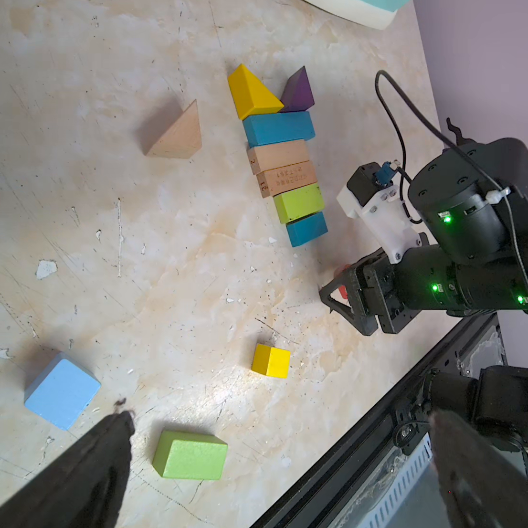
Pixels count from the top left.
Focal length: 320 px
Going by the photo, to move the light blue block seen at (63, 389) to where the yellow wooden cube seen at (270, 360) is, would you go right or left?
right
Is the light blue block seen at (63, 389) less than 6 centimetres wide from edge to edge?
Yep.
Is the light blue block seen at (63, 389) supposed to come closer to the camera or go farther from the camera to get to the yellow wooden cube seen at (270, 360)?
farther
